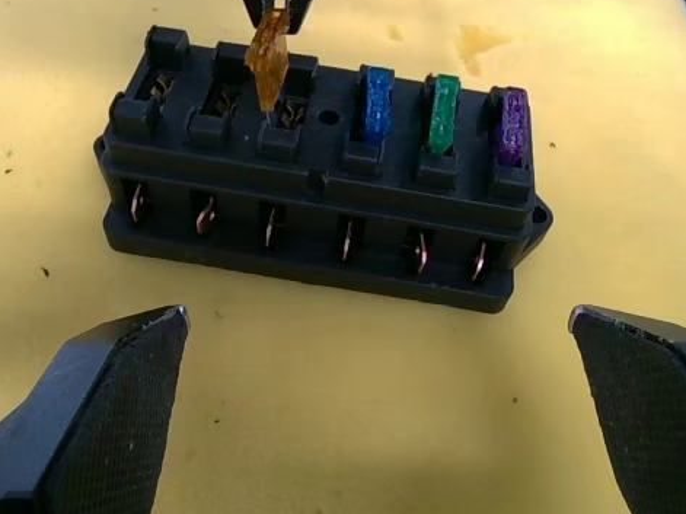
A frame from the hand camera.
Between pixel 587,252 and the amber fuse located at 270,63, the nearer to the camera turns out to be the amber fuse located at 270,63.
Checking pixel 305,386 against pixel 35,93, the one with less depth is pixel 305,386.
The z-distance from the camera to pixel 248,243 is 13.2cm.
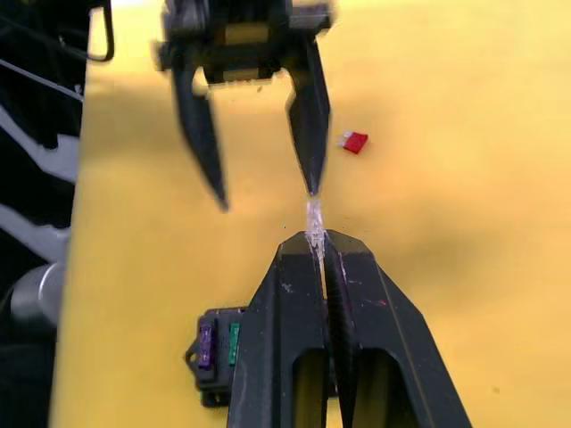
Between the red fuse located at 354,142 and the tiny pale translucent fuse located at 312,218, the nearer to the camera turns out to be the tiny pale translucent fuse.
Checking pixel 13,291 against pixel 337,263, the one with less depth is pixel 337,263.
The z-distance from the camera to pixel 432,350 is 6.2cm.
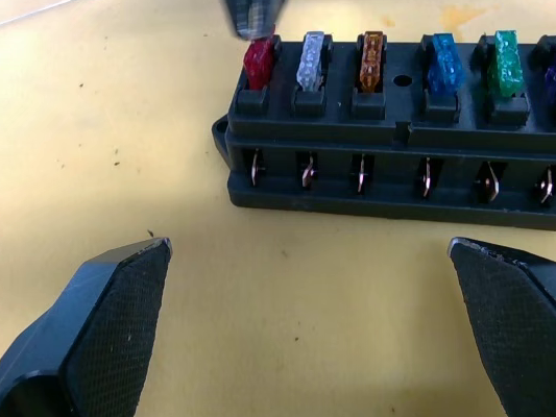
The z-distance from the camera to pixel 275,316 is 10.2cm.
